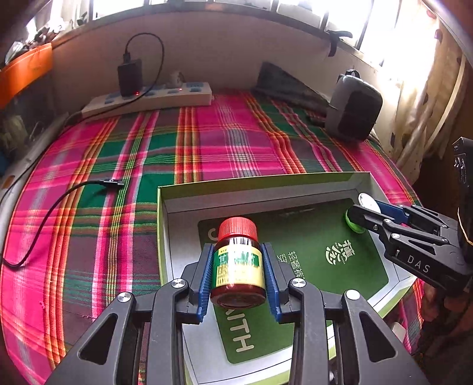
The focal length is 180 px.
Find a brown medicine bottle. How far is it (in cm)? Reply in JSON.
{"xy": [239, 263], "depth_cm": 9.0}
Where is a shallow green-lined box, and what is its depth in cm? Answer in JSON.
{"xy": [260, 191], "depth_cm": 15.9}
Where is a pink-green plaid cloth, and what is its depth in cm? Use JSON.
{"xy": [222, 142], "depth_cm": 22.6}
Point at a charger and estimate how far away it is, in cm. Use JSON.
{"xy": [130, 79], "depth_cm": 22.8}
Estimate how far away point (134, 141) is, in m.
0.211
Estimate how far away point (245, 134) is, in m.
0.246
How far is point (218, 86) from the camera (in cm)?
36.6
